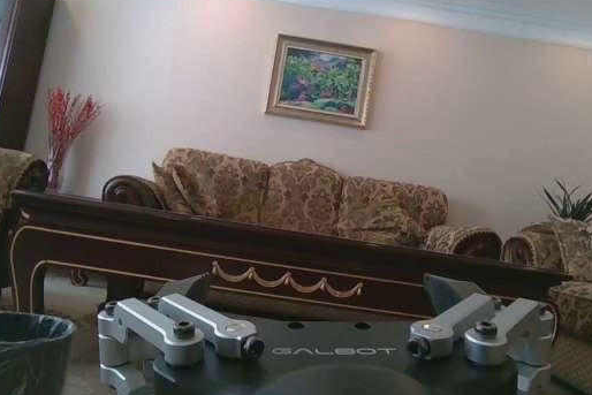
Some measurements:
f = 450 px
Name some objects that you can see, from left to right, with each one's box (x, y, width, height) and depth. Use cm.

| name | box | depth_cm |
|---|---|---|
| floral sofa | [103, 149, 398, 110] | 312.6 |
| floral cushion | [152, 164, 43, 50] | 262.8 |
| floral cushion | [164, 149, 104, 74] | 307.0 |
| floral cushion | [260, 159, 82, 76] | 312.6 |
| framed painting | [266, 35, 111, 93] | 350.9 |
| floral cushion | [337, 176, 110, 62] | 310.4 |
| floral cushion | [337, 202, 87, 46] | 291.2 |
| floral cushion | [423, 225, 79, 34] | 260.7 |

